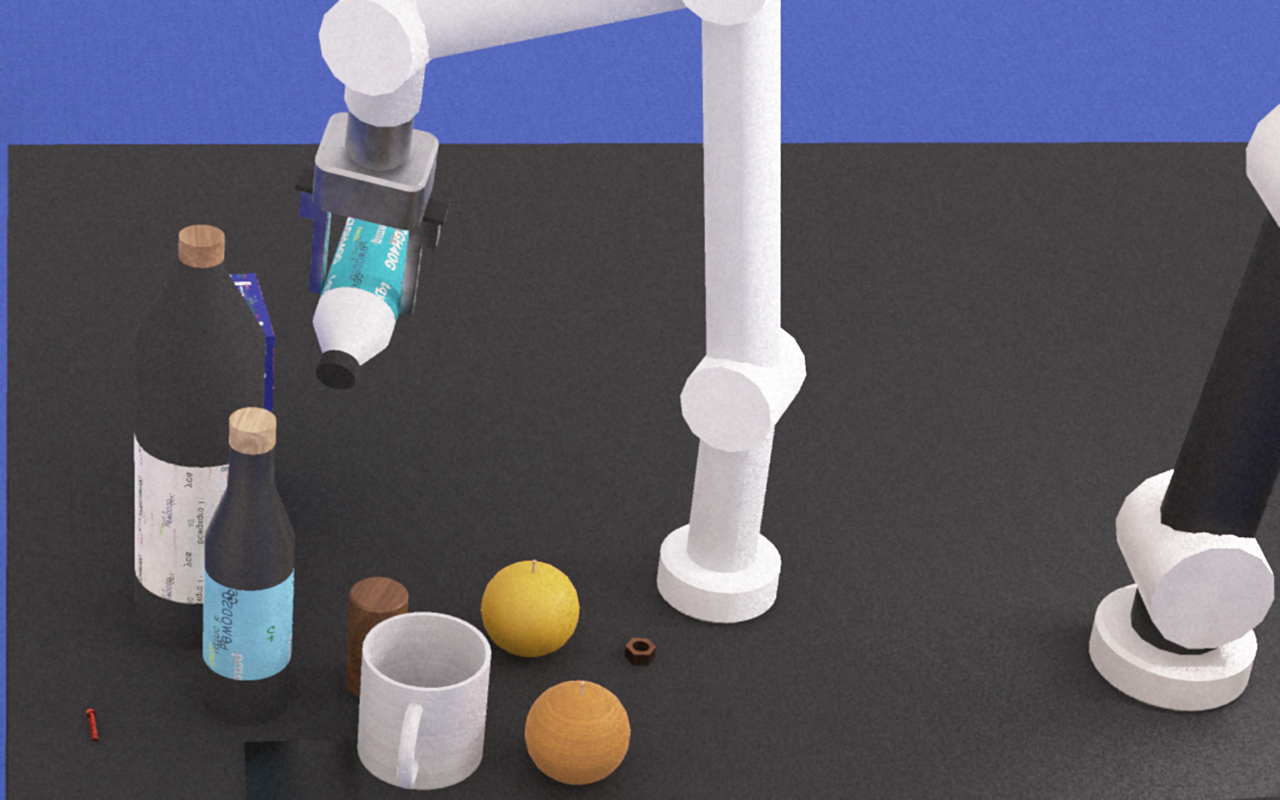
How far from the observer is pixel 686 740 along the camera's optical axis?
194.6 cm

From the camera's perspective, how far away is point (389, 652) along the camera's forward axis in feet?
6.250

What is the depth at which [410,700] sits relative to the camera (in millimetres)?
1836

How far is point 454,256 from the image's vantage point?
2.491 metres

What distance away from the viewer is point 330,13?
1.837 metres

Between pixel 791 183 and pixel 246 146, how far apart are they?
20.41 inches

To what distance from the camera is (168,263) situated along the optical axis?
2.434 metres

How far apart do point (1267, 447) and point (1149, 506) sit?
118 mm

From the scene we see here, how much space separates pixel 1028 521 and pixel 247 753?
67.9 cm

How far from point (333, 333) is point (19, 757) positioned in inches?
15.46

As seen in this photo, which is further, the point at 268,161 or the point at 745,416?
the point at 268,161

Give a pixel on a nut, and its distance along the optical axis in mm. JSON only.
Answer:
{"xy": [640, 651], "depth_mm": 2026}

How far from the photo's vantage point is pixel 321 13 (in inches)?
196.32

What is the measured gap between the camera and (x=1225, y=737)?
79.00 inches

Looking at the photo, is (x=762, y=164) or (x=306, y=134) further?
(x=306, y=134)

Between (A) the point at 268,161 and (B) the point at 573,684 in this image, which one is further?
(A) the point at 268,161

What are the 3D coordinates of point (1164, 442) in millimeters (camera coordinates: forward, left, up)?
(2339, -439, -36)

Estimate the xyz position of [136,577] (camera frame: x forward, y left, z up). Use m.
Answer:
(1.983, 0.358, -0.126)

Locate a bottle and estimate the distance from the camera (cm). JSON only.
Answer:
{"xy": [248, 583], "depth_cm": 185.0}
